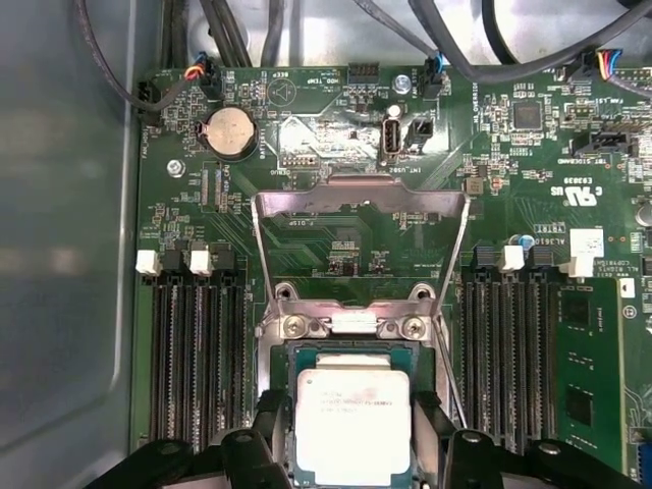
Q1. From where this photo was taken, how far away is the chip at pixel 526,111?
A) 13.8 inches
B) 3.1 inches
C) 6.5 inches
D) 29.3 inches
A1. C)

